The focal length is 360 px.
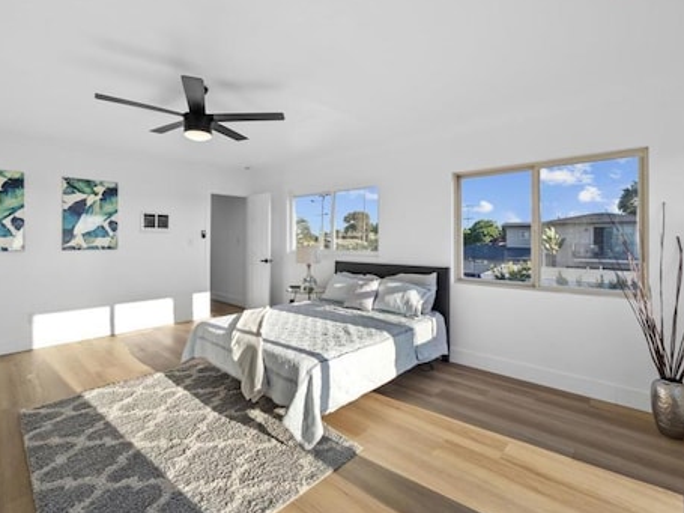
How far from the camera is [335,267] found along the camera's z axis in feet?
16.8

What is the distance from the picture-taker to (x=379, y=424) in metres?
2.71

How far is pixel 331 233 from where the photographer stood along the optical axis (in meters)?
5.40

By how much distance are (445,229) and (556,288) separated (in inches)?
46.6

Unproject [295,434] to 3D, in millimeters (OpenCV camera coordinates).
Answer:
(-300, 1091, 2294)

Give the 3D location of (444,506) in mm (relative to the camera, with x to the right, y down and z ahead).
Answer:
(507, 1258, 1943)

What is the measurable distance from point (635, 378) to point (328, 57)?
340 cm

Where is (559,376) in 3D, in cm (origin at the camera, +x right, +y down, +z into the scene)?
(192, 106, 341)

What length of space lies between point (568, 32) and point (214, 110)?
8.99 ft

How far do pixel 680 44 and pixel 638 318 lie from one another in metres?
1.95

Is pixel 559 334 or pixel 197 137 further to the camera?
pixel 559 334

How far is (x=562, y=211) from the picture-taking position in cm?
348

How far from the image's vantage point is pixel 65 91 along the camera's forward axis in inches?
110

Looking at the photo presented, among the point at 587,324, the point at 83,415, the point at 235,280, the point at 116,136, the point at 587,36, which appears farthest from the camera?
the point at 235,280

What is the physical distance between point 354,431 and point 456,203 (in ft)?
8.61

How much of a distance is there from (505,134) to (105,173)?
4989 mm

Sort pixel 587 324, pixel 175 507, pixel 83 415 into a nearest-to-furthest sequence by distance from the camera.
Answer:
pixel 175 507
pixel 83 415
pixel 587 324

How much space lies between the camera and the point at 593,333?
326 cm

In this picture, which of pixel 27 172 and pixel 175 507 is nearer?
pixel 175 507

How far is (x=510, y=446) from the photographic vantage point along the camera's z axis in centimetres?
250

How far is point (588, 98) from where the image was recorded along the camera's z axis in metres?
3.16

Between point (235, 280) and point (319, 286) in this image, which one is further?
point (235, 280)

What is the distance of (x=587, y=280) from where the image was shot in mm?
3367
